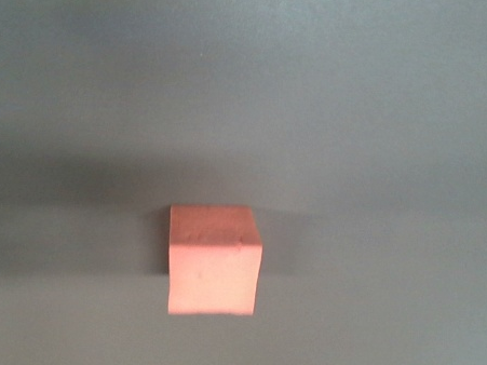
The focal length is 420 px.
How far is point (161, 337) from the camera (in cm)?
39.8
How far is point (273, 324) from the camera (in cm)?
39.0
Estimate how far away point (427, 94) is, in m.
0.283
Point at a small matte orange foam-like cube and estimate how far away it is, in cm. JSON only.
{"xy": [215, 245], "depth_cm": 27.9}
